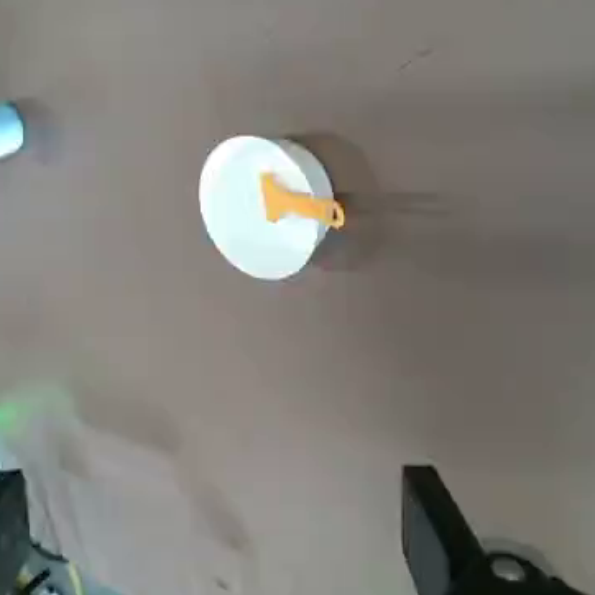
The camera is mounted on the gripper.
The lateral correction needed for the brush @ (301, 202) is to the right.
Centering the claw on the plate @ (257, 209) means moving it 1 centimeter right and 4 centimeters up.
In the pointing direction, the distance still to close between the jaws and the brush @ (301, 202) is 34 centimeters.
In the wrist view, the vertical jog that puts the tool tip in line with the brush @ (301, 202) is 5 centimeters up.
